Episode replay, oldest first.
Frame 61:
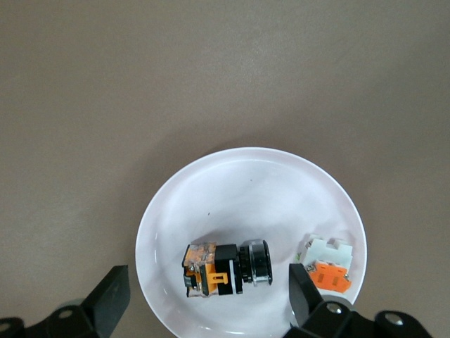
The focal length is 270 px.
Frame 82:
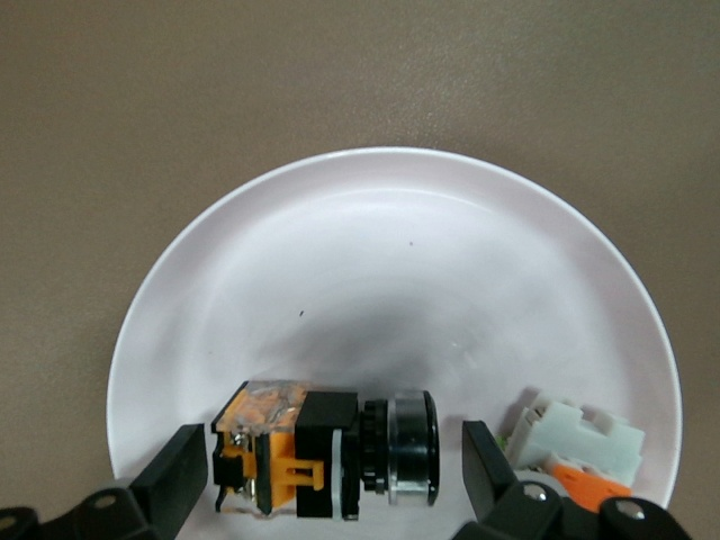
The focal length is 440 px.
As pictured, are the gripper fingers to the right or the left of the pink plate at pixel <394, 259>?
Left

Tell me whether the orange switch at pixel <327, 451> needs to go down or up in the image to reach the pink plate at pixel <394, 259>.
Up

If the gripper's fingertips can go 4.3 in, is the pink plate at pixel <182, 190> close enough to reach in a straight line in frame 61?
Yes

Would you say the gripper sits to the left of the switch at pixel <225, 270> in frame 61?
Yes

